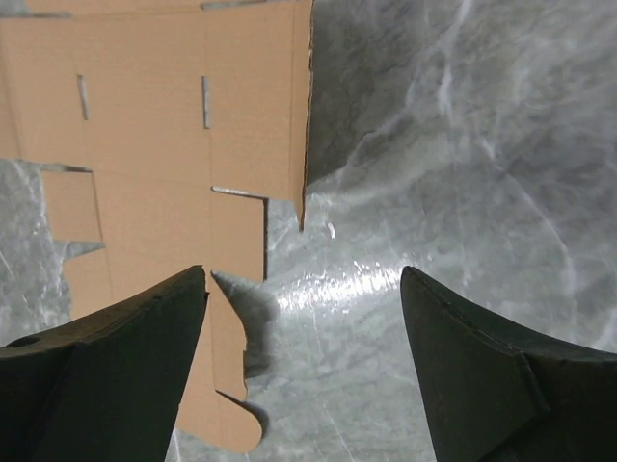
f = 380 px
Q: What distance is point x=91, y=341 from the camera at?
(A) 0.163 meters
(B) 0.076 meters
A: (B) 0.076 meters
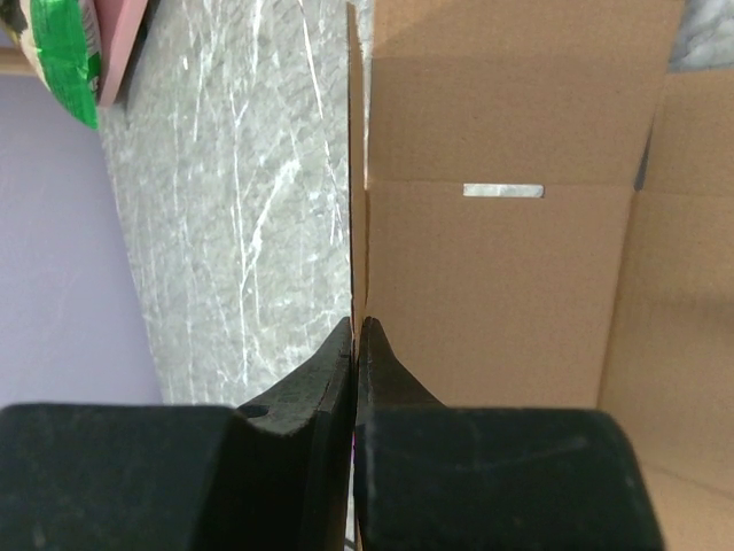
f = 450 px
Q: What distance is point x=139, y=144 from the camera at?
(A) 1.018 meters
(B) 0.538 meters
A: (B) 0.538 meters
